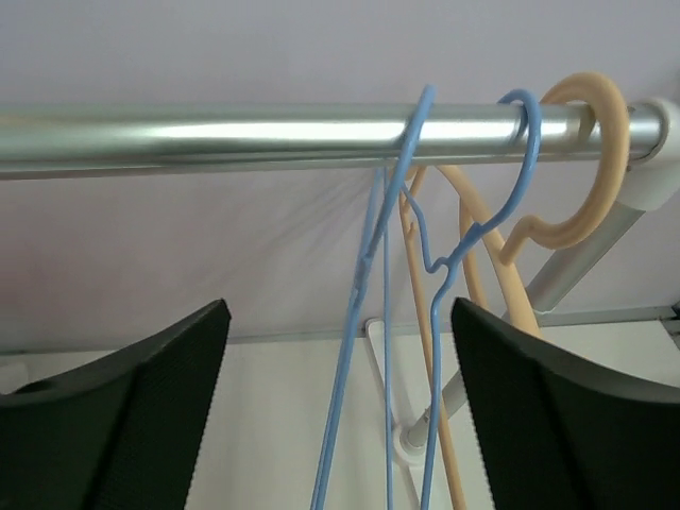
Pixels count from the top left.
Compare the depth of the point at <11, 360> and the point at <156, 45>. Which is farther? Answer in a sentence.
Answer:
Comparing the point at <156, 45> and the point at <11, 360>, the more distant object is the point at <11, 360>.
What distance separates the point at <283, 56> from the camera? Answer in a sentence.
Answer:
From the look of it, the point at <283, 56> is 31.3 cm from the camera.
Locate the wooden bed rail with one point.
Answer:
I don't see a wooden bed rail.
quick check: the point at <631, 149> or the silver metal rail at <213, 133> closer to cam? Answer in a sentence.
Answer:
Of the point at <631, 149> and the silver metal rail at <213, 133>, the one in front from the camera's view is the silver metal rail at <213, 133>.
